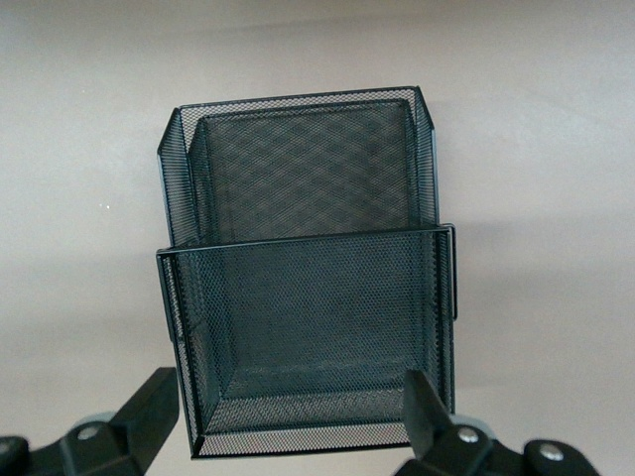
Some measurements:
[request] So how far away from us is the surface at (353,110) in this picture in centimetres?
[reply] 44.6 centimeters
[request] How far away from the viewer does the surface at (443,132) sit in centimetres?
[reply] 45.0 centimeters
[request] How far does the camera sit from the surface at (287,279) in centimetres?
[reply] 47.7 centimeters
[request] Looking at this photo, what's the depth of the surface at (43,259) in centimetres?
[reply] 48.4 centimeters
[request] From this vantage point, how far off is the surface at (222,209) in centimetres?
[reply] 46.9 centimeters
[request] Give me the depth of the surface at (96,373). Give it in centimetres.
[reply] 50.6 centimeters
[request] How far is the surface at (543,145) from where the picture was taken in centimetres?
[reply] 45.0 centimeters
